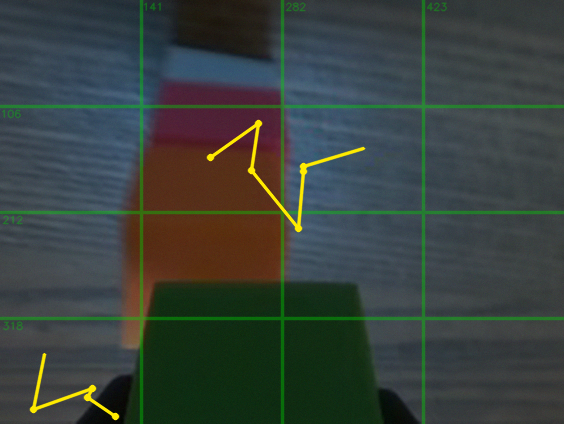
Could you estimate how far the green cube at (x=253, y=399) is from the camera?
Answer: 3.2 inches.
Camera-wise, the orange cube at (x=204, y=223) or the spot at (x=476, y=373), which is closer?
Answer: The orange cube at (x=204, y=223).
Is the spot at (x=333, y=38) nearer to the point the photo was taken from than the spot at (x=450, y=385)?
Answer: Yes.
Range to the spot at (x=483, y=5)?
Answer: 7.2 inches.
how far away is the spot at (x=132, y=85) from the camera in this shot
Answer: 7.4 inches.
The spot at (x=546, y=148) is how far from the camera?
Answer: 8.0 inches.
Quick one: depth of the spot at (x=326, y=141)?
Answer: 7.9 inches.
